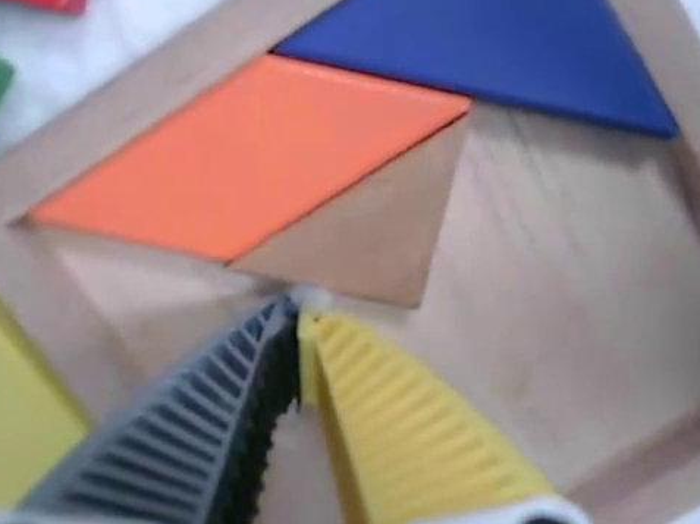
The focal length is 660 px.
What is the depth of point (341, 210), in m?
0.116
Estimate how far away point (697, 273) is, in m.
0.123
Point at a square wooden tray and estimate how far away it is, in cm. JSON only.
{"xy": [600, 332], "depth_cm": 12.5}
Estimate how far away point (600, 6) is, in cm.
10.7
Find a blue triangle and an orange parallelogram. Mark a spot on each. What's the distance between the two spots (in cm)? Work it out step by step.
Blue triangle: pixel (498, 9), depth: about 10.7 cm
Orange parallelogram: pixel (250, 160), depth: about 11.1 cm
Offset across the image: about 4.7 cm
Depth offset = 11.1 - 10.7 = 0.4 cm
Total distance = sqrt(offset across the image^2 + depth offset^2) = sqrt(4.7^2 + 0.4^2) = 4.7 cm
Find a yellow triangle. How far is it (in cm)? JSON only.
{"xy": [0, 410], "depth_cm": 11.6}
